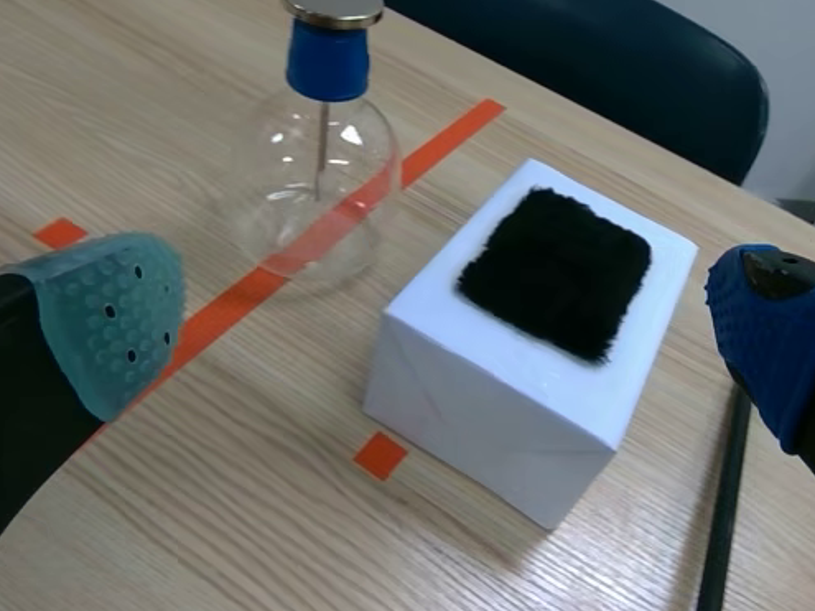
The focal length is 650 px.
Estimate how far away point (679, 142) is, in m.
0.608
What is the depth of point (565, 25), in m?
0.636
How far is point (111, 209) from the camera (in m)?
0.370
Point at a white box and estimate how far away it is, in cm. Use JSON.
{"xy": [529, 419], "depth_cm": 26.4}
